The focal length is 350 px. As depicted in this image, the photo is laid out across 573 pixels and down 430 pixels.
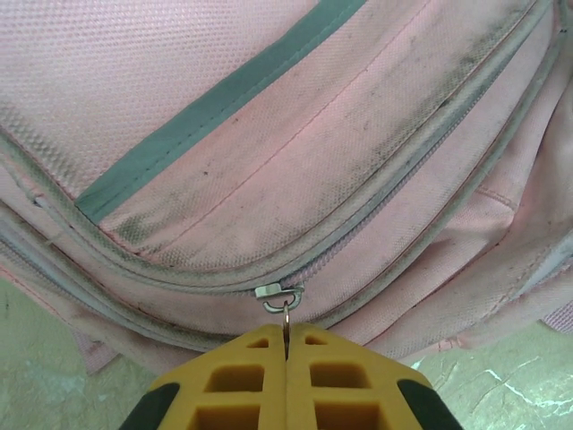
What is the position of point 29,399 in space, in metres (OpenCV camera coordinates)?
(-0.127, 0.094, 0.173)

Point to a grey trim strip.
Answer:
[206,107]

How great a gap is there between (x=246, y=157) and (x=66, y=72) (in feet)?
0.16

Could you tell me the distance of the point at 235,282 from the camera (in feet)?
0.33

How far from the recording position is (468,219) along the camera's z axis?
0.461 feet

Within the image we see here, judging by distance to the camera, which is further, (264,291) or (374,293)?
(374,293)

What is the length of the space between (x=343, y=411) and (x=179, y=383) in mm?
30

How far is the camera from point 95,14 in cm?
7.8

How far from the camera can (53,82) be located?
0.08 metres

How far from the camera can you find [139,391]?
17.2 centimetres

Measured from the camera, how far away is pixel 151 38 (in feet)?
0.28

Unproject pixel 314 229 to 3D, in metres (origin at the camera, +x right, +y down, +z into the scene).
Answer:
(0.010, 0.005, 0.105)

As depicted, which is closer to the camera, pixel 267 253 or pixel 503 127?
pixel 267 253

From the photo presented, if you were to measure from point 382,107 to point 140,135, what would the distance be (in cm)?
7.5

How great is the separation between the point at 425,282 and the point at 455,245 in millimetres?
20

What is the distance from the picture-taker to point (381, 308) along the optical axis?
12.9 centimetres

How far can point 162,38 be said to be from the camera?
85mm
